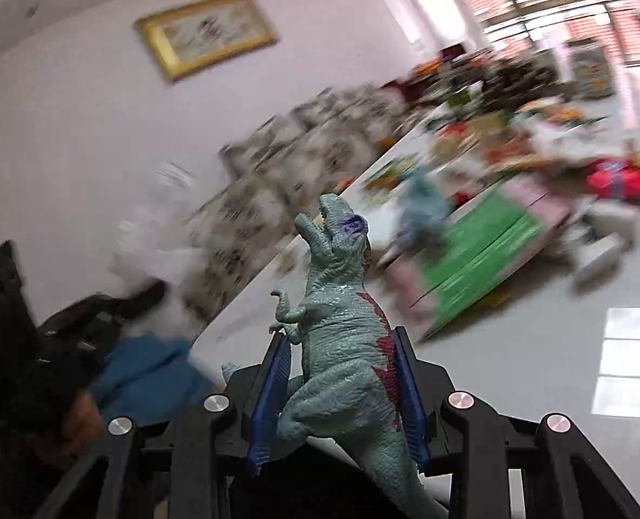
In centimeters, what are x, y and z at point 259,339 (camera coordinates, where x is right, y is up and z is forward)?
(-8.3, -11.0, 43.9)

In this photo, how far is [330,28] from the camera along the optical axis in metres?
2.43

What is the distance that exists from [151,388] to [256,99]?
1818mm

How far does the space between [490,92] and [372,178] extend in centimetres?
35.3

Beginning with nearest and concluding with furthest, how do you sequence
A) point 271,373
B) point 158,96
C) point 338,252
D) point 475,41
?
point 271,373
point 338,252
point 158,96
point 475,41

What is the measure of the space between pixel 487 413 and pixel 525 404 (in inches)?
6.05

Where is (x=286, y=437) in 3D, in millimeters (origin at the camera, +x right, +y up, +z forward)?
(-11, -57, 94)

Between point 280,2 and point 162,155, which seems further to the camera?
point 280,2

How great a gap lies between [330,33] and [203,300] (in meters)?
2.45

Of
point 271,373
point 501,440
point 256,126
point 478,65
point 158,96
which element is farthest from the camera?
point 256,126

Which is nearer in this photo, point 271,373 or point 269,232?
point 271,373

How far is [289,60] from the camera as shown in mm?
2142

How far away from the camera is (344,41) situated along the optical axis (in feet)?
8.31

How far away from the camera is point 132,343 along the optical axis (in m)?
1.06

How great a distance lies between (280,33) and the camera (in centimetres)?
208.6

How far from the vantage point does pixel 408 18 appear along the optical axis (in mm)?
3337

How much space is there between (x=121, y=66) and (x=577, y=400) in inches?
84.66

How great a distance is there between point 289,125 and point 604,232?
6.844 ft

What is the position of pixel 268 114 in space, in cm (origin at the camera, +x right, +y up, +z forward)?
(-35.0, 95.0, 202.0)

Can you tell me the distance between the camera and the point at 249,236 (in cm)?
163.6

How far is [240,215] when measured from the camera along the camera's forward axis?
5.307ft

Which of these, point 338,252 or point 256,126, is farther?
point 256,126

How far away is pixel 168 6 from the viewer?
59.52 inches
